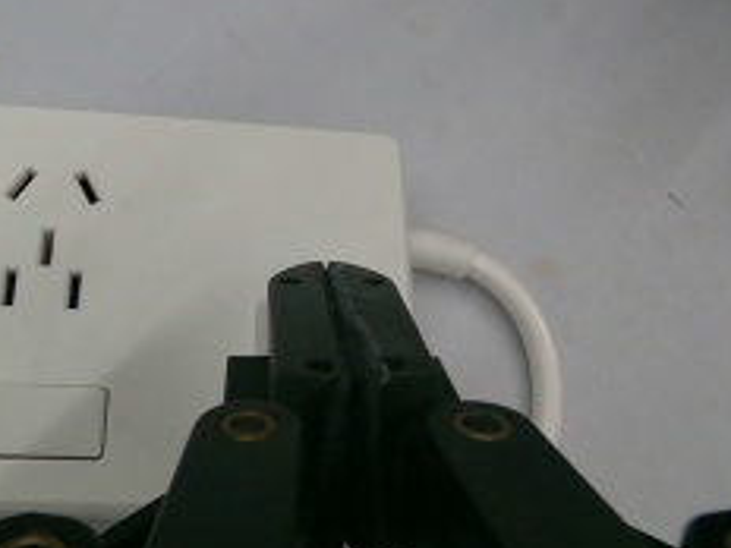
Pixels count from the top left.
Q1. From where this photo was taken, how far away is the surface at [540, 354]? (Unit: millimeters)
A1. ~170 mm

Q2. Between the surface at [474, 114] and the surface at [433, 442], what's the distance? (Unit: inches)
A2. ~5.7 in

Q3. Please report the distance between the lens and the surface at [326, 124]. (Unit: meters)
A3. ~0.189 m

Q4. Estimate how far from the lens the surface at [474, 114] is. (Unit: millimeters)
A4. ~202 mm

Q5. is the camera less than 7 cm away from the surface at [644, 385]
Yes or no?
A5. No

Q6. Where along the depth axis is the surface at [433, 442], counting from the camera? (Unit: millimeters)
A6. ~73 mm

